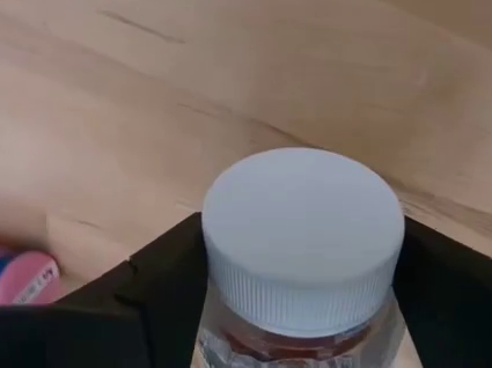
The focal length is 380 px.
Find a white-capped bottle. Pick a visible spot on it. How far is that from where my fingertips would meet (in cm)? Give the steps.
Where the fingertips would meet: at (302, 225), depth ≈ 10.9 cm
White-capped bottle: at (301, 235), depth ≈ 8.3 cm
Ahead = object depth - fingertip depth = 8.3 - 10.9 = -2.6 cm
Right of the fingertips ≈ -0.3 cm
Down from the fingertips ≈ -0.2 cm
Total distance = √(ahead² + right² + down²) = √((-2.6)² + (-0.3)² + (-0.2)²) = 2.6 cm
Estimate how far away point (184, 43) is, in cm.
11.0
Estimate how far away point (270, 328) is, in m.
0.082
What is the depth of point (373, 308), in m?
0.085
